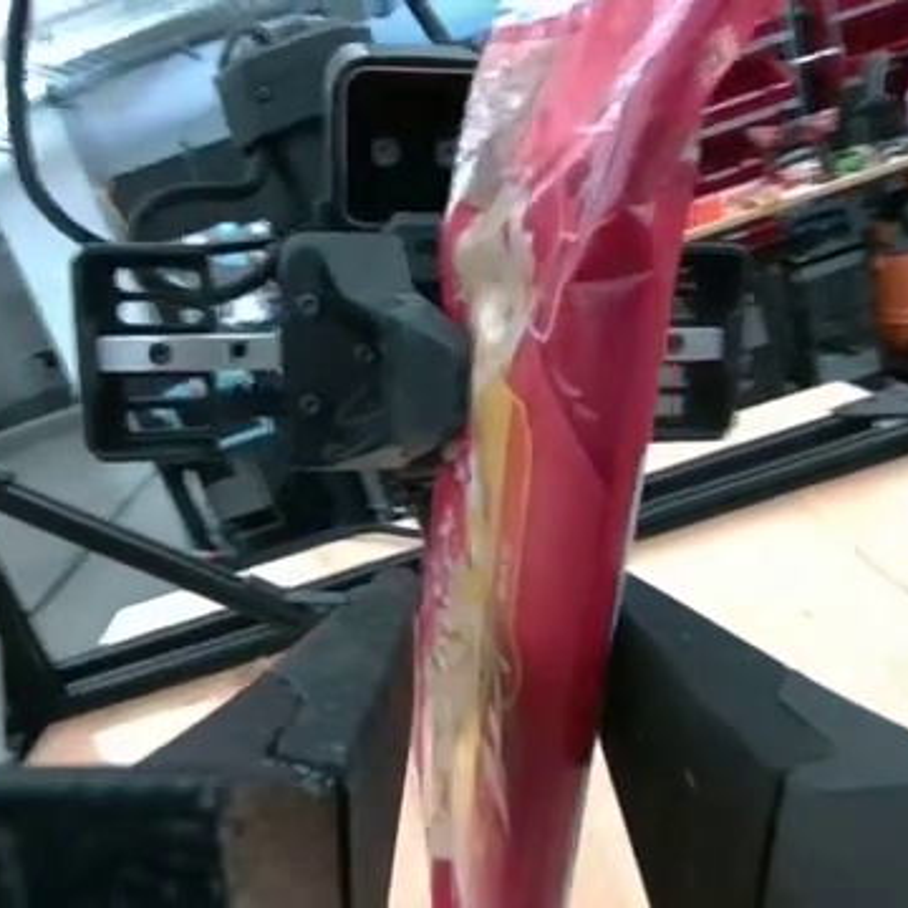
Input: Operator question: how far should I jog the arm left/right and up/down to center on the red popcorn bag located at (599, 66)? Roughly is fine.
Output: right 1 centimetre / up 6 centimetres
